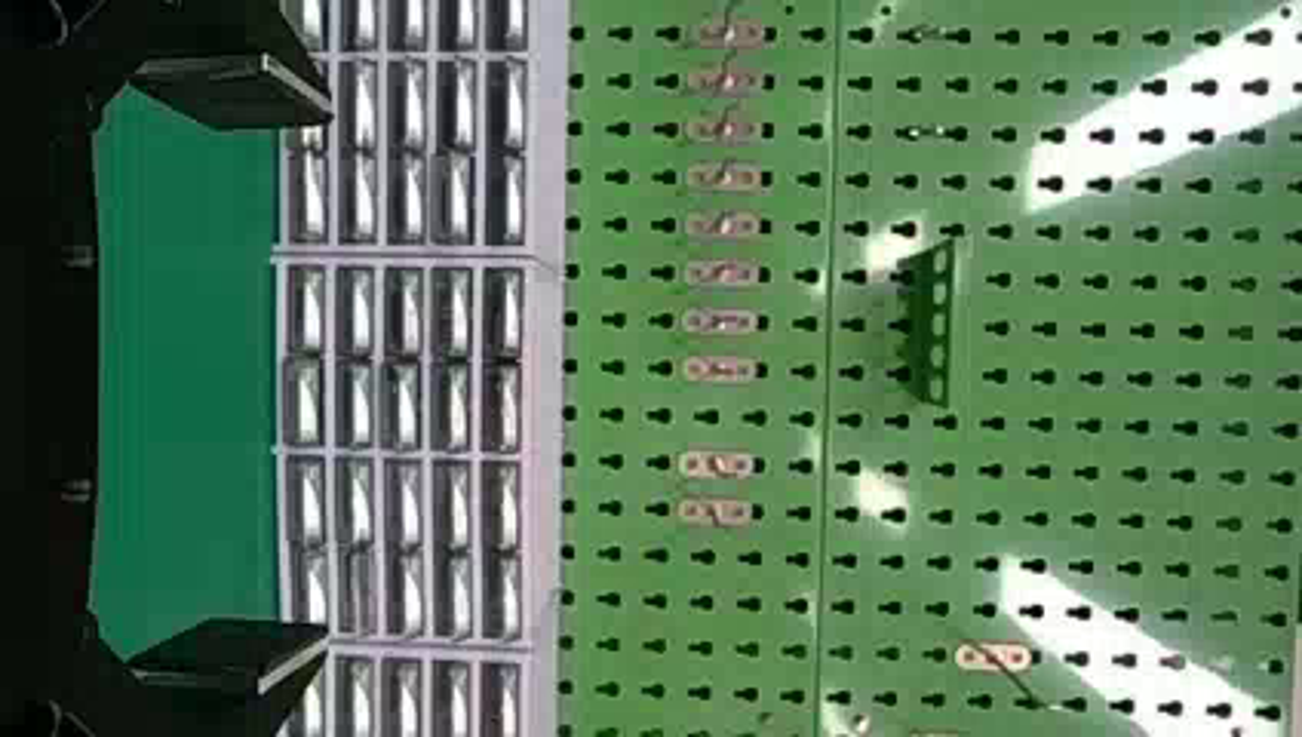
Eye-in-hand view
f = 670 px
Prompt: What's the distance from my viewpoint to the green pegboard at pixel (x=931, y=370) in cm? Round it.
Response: 65

